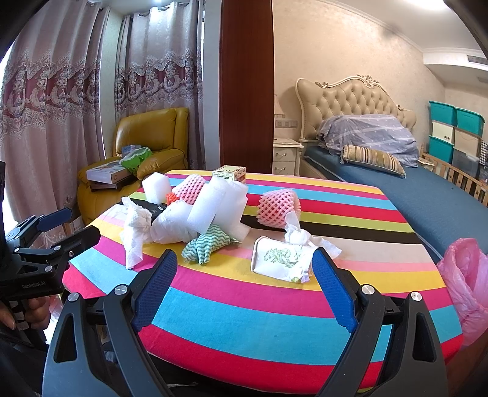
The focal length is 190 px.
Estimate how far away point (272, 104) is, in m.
0.810
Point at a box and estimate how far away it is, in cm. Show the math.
Location: (231, 173)
Endpoints: (212, 171), (245, 175)
Apparent size = √((245 - 212)² + (175 - 171)²) = 33 px
Physical size ≈ 6.6 cm
Depth = focal length · physical size / apparent size = 190 · 6.6 / 33 = 38.0 cm
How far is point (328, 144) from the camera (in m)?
1.575
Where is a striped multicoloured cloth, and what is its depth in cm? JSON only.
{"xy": [227, 323], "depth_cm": 18.6}
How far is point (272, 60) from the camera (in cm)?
71.6
